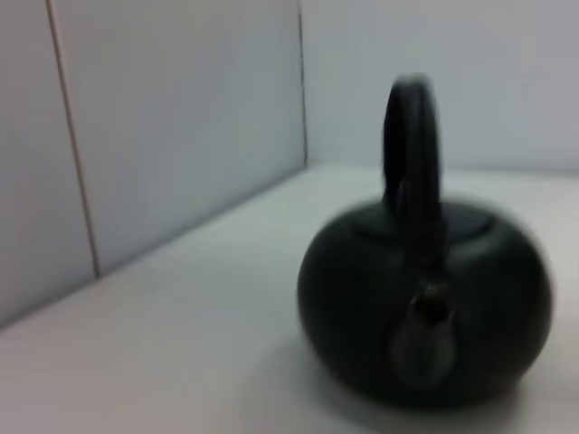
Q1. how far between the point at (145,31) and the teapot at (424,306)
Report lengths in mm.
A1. About 392 mm.

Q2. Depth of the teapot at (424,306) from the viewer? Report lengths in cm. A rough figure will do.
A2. 20 cm from the camera.

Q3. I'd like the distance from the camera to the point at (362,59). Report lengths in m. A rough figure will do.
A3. It's 0.71 m away.

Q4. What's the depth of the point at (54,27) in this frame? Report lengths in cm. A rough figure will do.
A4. Its depth is about 41 cm.

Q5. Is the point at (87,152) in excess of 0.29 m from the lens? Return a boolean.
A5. true

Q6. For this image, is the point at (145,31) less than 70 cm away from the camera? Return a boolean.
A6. true

